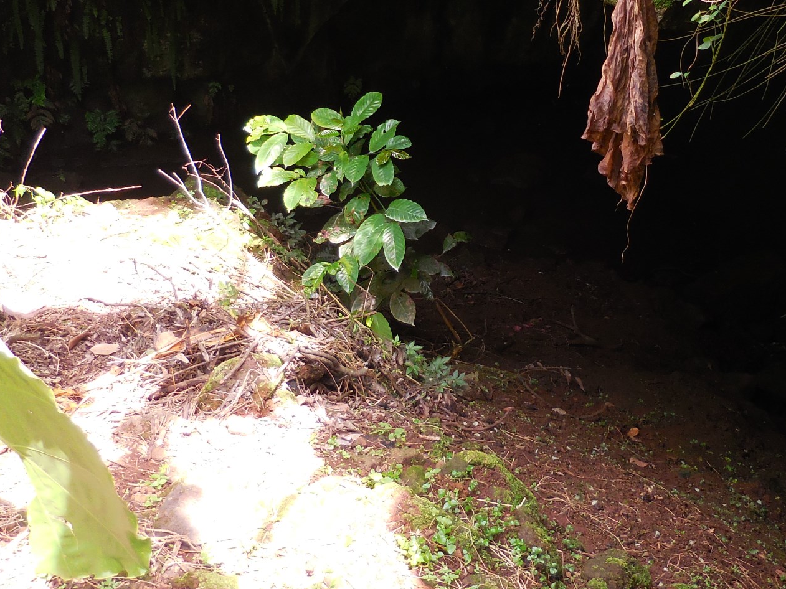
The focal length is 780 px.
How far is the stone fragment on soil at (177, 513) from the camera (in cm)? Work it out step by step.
Edges: (192, 484), (192, 543)
True span: about 19.8 cm
Span in pixels = 543 - 484 = 59 px
Distance from the camera = focal length * true span / span in pixels = 780 * 19.8 / 59 = 261.8 cm
